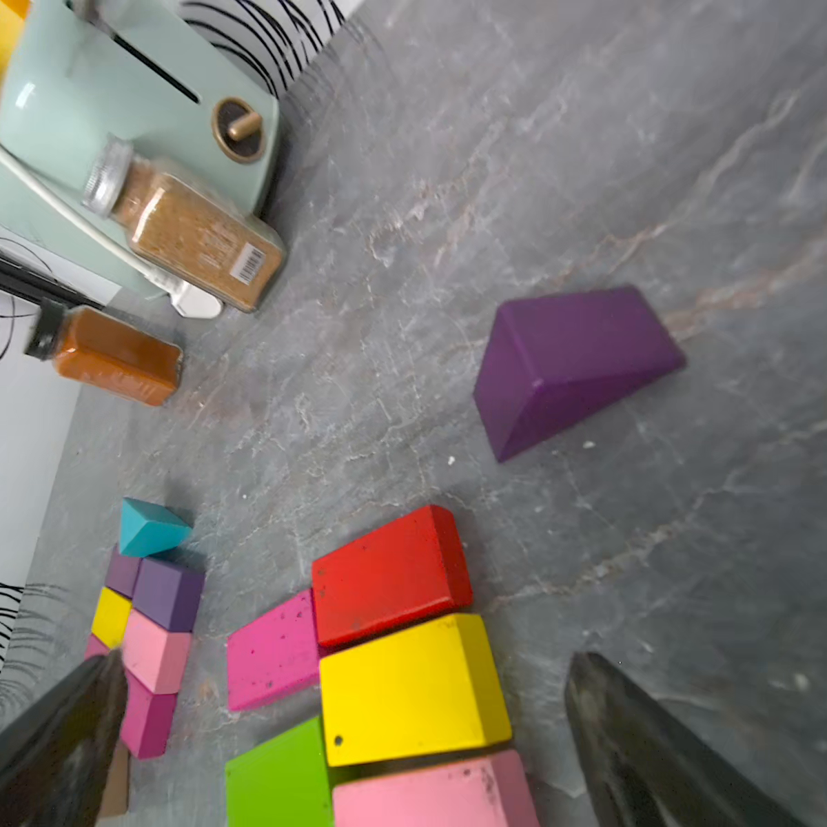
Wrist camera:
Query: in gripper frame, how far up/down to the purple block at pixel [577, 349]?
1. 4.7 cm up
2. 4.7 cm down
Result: 1
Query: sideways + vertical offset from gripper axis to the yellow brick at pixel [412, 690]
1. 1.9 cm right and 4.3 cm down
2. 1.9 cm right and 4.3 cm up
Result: 1
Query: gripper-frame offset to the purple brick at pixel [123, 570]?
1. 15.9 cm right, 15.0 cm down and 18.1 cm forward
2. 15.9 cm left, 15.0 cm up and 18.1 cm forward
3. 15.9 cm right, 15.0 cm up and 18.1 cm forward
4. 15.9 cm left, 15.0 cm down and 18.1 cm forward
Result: 4
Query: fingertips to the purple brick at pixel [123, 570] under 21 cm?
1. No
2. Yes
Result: 1
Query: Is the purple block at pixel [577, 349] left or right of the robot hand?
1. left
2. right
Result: 2
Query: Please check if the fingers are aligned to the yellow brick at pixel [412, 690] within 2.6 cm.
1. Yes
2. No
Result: 2
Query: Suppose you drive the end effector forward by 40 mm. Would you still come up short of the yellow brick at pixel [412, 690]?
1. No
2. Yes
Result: 1
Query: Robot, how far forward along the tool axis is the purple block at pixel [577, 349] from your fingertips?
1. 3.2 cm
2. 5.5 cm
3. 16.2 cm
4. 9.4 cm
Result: 2
